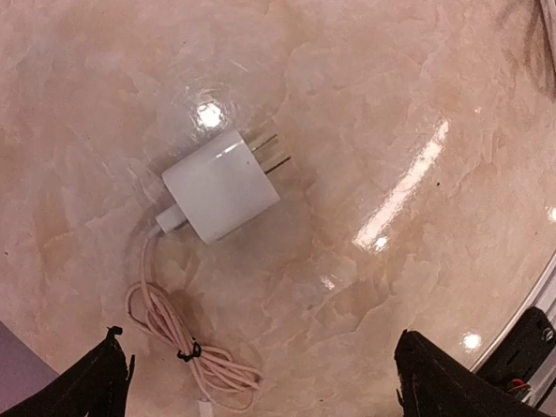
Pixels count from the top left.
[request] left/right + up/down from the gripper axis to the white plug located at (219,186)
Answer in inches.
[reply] Left: 0.7 inches, then up: 0.9 inches
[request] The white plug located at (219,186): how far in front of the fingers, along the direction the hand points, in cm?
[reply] Around 7.4 centimeters
